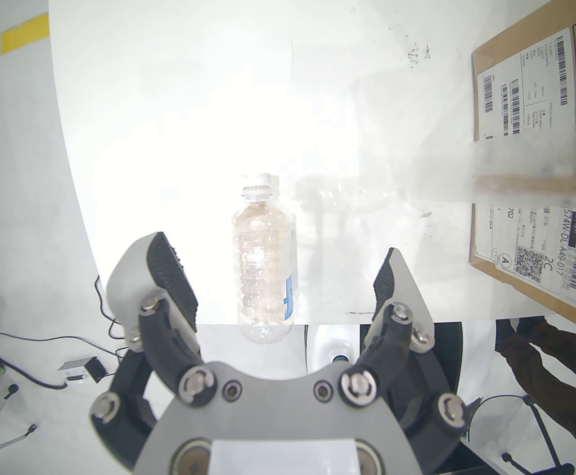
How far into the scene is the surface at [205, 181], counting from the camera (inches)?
9.9

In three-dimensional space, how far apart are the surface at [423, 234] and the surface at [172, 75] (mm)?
338

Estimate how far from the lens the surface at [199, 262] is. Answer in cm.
27.8

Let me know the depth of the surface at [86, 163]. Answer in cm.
25.3

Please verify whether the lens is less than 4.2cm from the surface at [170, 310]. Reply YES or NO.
NO

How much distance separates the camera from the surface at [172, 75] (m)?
0.223

